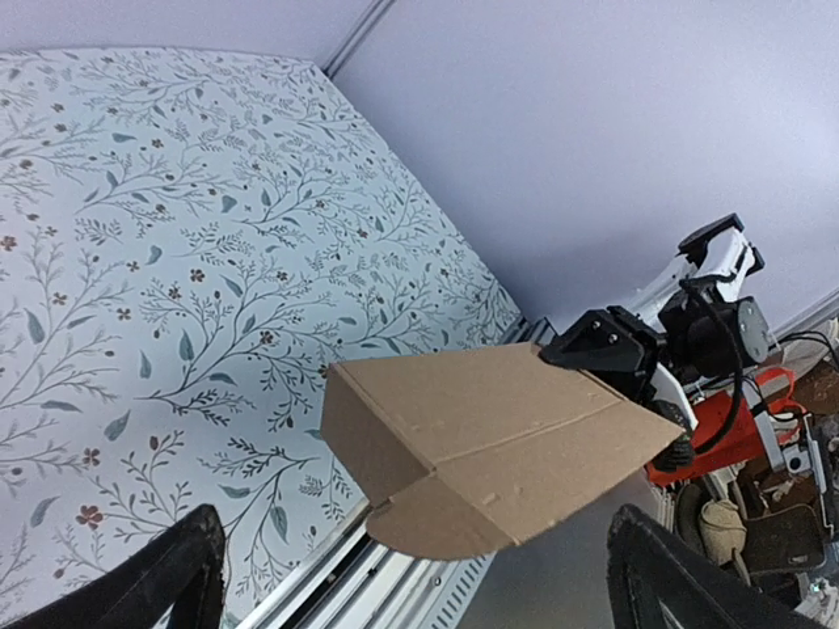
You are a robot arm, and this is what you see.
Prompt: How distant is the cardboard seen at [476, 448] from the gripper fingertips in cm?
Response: About 10.5cm from the cardboard.

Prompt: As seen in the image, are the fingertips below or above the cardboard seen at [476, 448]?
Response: In the image, the fingertips are below the cardboard seen at [476, 448].

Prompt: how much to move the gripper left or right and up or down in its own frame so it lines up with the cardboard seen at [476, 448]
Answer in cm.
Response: Shift 2.7cm right and 5.2cm down.

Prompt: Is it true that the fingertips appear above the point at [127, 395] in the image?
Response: No.

